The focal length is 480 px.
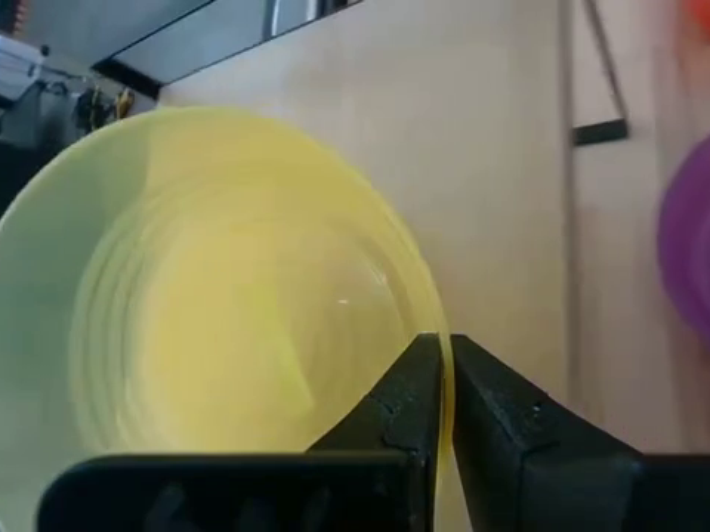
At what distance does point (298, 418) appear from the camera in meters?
0.142

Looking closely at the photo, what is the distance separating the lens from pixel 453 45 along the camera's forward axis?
14.8 centimetres

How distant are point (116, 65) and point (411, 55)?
0.146 metres

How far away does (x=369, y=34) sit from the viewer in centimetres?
17.1

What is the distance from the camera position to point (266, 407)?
5.72 inches

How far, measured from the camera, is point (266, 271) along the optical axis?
0.142 meters

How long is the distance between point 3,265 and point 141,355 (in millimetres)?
44

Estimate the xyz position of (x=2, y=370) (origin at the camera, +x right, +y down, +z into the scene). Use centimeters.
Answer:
(-9.9, 3.0, 14.4)

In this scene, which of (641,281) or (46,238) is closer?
(46,238)

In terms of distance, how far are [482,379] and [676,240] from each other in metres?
0.185

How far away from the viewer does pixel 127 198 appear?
141 mm

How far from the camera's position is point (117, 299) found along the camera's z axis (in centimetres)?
15.3

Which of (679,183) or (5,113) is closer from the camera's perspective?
(679,183)

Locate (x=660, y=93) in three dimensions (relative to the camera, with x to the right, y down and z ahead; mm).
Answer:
(164, -93, 242)

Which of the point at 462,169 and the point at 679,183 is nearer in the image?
the point at 462,169

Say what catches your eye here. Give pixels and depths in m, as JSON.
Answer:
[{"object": "yellow bowl", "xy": [203, 309], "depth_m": 0.150}]

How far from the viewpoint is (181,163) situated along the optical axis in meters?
0.134

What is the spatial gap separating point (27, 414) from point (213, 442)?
53 mm
